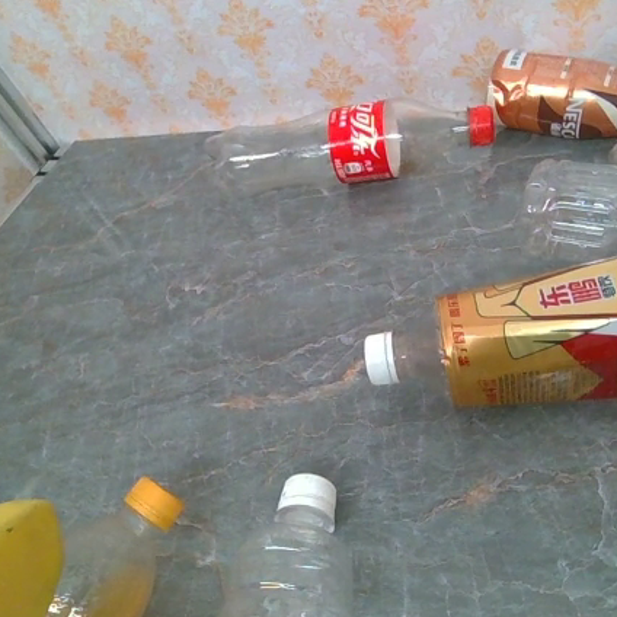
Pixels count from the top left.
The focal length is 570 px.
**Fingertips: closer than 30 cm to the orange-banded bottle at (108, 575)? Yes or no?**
yes

